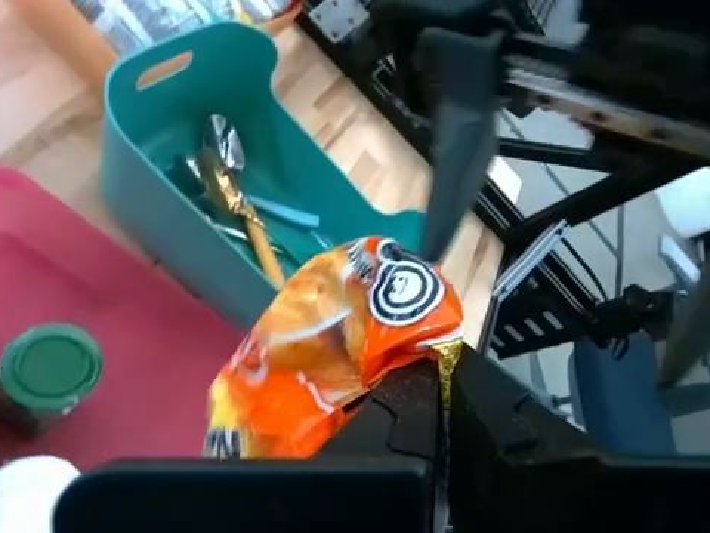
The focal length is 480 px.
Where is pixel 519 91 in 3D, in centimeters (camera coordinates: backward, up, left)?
(-16.6, 6.2, -5.8)

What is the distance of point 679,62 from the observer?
139 millimetres

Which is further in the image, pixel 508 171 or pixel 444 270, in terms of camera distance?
pixel 508 171

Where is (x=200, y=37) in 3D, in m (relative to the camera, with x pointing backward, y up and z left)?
(-0.385, 0.180, 0.121)

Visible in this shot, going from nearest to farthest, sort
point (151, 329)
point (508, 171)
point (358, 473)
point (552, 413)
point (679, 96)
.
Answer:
point (358, 473), point (552, 413), point (679, 96), point (151, 329), point (508, 171)

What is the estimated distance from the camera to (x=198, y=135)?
1.555ft

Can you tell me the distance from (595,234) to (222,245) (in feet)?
10.763

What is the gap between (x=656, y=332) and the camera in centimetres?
76.3

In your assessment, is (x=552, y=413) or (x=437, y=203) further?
(x=437, y=203)

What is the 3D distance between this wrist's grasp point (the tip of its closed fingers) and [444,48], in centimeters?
10.4

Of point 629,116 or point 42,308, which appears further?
point 42,308

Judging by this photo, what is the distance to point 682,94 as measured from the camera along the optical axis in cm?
14.2

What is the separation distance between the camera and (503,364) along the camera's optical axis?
5.901 feet

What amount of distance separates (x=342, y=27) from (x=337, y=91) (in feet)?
0.291

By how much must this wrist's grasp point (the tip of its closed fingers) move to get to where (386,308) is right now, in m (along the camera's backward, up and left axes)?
(0.014, 0.012, 0.011)

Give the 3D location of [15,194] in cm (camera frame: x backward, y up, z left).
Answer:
(-32.6, 4.7, 22.2)

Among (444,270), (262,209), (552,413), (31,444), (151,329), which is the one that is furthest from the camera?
(444,270)

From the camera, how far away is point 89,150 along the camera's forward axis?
416 mm

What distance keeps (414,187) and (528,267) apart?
0.704ft

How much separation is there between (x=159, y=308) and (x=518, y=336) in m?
0.698

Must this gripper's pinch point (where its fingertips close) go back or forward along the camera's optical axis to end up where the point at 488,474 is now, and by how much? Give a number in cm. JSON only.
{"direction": "back", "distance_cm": 4.6}

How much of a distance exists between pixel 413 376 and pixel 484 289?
2.089ft

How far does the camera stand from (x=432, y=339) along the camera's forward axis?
89 millimetres

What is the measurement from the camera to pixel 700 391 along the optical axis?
5.248 feet

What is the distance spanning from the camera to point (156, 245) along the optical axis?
1.271 ft

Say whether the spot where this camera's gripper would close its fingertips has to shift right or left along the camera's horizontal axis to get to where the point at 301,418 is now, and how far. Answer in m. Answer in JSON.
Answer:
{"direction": "left", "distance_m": 0.029}

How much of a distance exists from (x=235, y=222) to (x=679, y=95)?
0.383 metres
